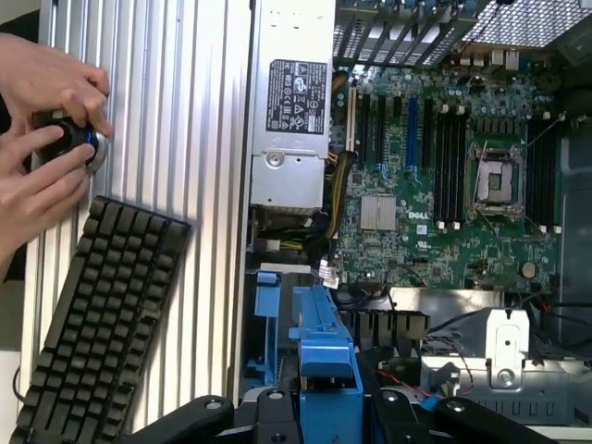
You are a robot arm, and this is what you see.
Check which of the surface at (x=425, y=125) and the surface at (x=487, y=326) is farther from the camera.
The surface at (x=425, y=125)
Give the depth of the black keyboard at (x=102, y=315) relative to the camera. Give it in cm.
44.6 centimetres
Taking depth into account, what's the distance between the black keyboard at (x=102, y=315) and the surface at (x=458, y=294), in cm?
45.9 centimetres
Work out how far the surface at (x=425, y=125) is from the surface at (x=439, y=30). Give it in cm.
11.4 centimetres
